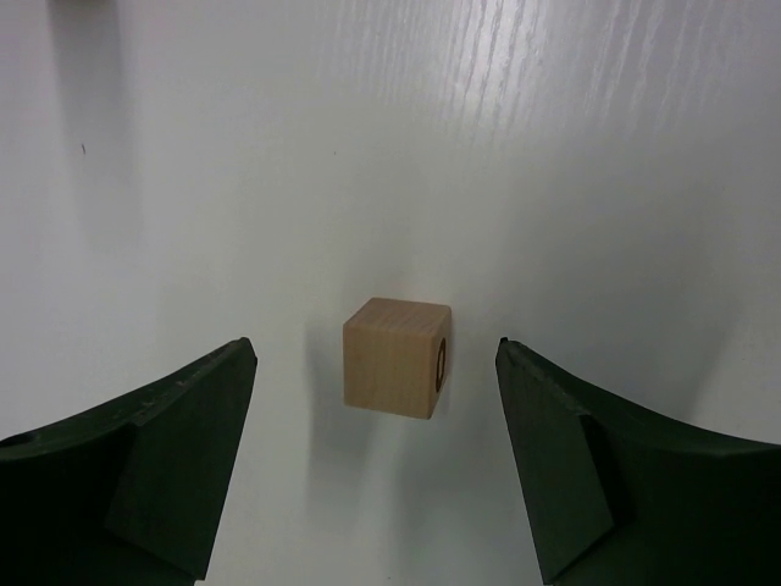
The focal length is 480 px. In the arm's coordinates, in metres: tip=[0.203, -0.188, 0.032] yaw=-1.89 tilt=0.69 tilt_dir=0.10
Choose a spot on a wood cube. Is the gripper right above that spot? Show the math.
Wood cube: at (397, 341)
Spot straight below the gripper: (373, 352)
Error right in the picture ≈ 0.007 m
Error up in the picture ≈ 0.004 m
Picture right, in the arm's axes = (cos(yaw), sin(yaw)) = (cos(-1.89), sin(-1.89)) = (-0.314, -0.949)
Picture up, in the arm's axes = (-sin(yaw), cos(yaw)) = (0.949, -0.314)
Move = error right × picture right + error up × picture up = 0.007 × (-0.314, -0.949) + 0.004 × (0.949, -0.314) = (0.002, -0.008) m
New position = tip + move = (0.203, -0.188) + (0.002, -0.008) = (0.205, -0.196) m
Distance to move = √(0.002² + (-0.008)²) = 0.008 m
Lined up (within 0.02 m)? 0.008 < 0.02, so yes
